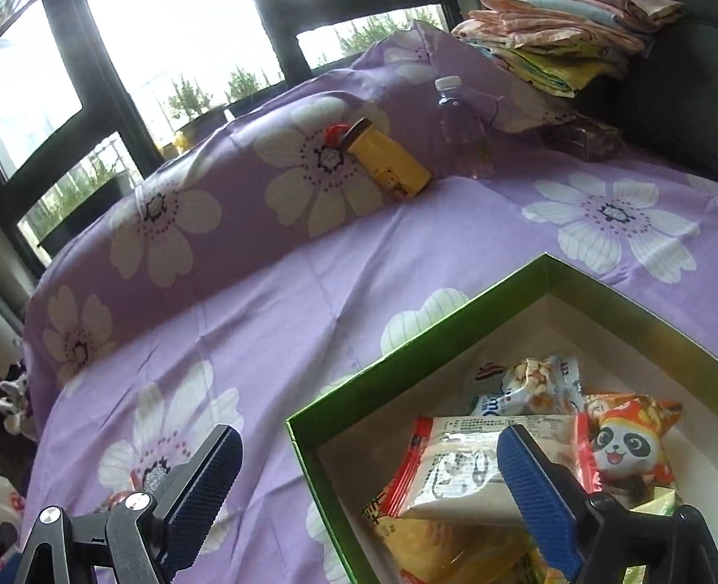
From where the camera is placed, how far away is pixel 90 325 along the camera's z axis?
1.694 ft

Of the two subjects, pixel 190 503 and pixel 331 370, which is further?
pixel 331 370

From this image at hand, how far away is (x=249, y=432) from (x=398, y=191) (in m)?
0.390

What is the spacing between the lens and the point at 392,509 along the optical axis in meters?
0.131

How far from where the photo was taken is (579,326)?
0.211 metres

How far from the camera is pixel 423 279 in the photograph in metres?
0.346

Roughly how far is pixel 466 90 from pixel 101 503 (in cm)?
71.3

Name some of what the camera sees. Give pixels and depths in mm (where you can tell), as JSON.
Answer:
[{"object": "yellow bottle", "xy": [387, 161], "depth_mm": 491}, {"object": "green box", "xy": [453, 323], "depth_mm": 206}, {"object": "clear water bottle", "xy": [460, 124]}, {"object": "panda packet", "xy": [629, 443], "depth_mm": 111}, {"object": "dark sofa", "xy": [716, 101]}]

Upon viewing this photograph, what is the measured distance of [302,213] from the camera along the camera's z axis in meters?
0.536

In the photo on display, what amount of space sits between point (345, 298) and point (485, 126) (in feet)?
1.207

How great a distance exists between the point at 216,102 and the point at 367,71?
77.4cm

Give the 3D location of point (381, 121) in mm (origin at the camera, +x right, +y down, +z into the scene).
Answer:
(33, -270, 510)

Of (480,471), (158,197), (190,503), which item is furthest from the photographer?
(158,197)

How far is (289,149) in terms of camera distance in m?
0.513

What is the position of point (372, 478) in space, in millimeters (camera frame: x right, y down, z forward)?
(8, 121, 206)

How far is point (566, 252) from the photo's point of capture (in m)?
0.307

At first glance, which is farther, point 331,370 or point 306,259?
point 306,259

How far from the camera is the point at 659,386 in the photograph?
150 mm
